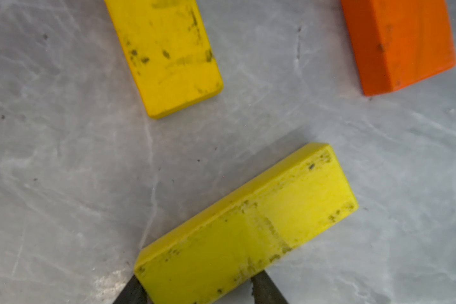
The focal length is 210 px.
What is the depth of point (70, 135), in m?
0.090
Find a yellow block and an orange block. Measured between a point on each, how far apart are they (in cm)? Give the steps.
Yellow block: at (274, 214), depth ≈ 8.4 cm
Orange block: at (395, 7), depth ≈ 8.0 cm
Offset in the image plane ≈ 8.5 cm
Depth offset = 8.4 - 8.0 = 0.4 cm
Distance = √(offset in the image plane² + depth offset²) = √(8.5² + 0.4²) = 8.5 cm
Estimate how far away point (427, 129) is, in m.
0.101
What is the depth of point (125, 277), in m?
0.098
